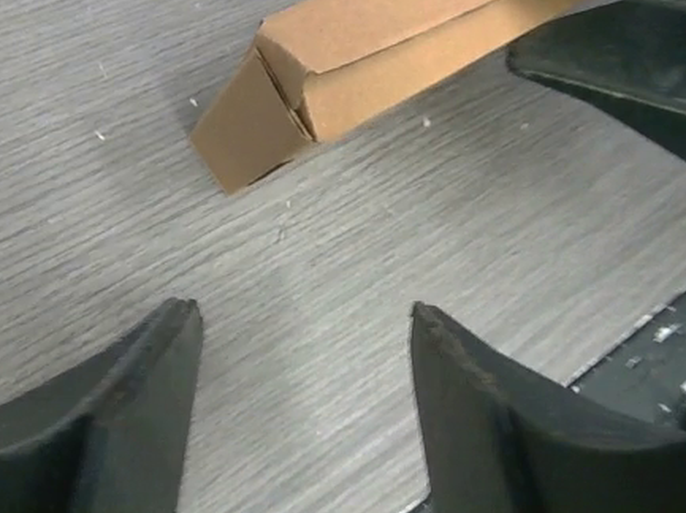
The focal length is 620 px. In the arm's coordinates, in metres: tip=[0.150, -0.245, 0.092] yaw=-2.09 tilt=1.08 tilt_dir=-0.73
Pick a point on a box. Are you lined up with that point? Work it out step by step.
Box: at (333, 60)
Where the gripper would land if it went straight down: (229, 326)
Gap right in the image ≈ 0.000 m
Gap up in the image ≈ 0.058 m
Image right, in the arm's axes = (cos(yaw), sin(yaw)) = (cos(-2.09), sin(-2.09)) = (-0.496, -0.868)
Image up, in the arm's axes = (-sin(yaw), cos(yaw)) = (0.868, -0.496)
Move = gap right · image right + gap up · image up = 0.000 · (-0.496, -0.868) + 0.058 · (0.868, -0.496) = (0.050, -0.029) m
Goal = tip + move = (0.150, -0.245) + (0.050, -0.029) = (0.200, -0.274) m
Distance to move = √(0.050² + (-0.029)²) = 0.058 m
Lined up (within 0.02 m)? 0.058 ≥ 0.02, so no
